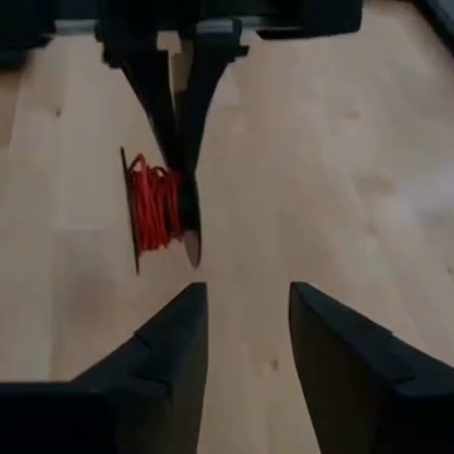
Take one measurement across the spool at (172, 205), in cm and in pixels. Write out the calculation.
Actual span: about 3.6 cm
Edge pixels: (129, 211), (196, 202)
Span in pixels = sqrt((196 - 129)^2 + (211 - 202)^2) = 68 px
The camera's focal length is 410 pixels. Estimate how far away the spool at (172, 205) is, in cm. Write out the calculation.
Depth = focal length * actual span / span in pixels = 410 * 3.6 / 68 = 21.7 cm
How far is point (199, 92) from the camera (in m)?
0.21
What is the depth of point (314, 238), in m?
0.34
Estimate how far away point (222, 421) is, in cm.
25.4
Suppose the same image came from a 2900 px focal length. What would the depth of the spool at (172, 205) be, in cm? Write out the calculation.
Depth = focal length * actual span / span in pixels = 2900 * 3.6 / 68 = 153.5 cm
